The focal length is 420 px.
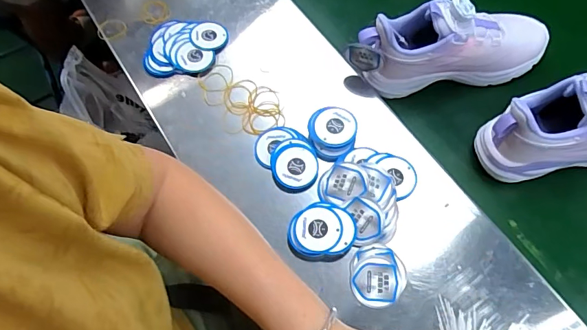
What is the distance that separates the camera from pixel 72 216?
0.842 ft

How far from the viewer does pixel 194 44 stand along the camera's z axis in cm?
53.9

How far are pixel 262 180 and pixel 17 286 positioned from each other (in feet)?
0.884

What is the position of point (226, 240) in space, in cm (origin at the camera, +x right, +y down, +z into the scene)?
(-5.6, 6.3, 35.6)

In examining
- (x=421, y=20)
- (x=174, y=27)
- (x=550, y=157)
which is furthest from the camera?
(x=174, y=27)

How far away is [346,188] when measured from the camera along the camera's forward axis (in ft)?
1.463

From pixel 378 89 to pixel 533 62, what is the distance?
186 mm

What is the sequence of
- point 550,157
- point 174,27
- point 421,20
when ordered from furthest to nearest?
point 174,27 > point 421,20 > point 550,157

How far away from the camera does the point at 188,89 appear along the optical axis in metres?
0.518

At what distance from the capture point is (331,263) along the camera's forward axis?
0.434m

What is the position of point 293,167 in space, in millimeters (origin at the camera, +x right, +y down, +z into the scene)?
(0, 3, 463)

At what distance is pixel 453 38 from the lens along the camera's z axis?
1.470 ft

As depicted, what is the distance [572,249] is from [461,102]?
20.5 cm

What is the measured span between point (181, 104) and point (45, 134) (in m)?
0.263

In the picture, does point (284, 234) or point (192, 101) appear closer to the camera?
point (284, 234)

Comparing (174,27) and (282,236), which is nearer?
(282,236)

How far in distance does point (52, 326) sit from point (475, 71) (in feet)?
1.603

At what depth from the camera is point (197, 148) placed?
19.17 inches

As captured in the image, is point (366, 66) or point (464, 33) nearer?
point (464, 33)

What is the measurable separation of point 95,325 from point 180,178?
0.447ft

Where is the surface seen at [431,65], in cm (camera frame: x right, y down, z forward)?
(15.6, -11.2, 47.8)

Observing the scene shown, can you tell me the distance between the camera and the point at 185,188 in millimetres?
366

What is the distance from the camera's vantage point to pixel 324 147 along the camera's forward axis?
47.0cm
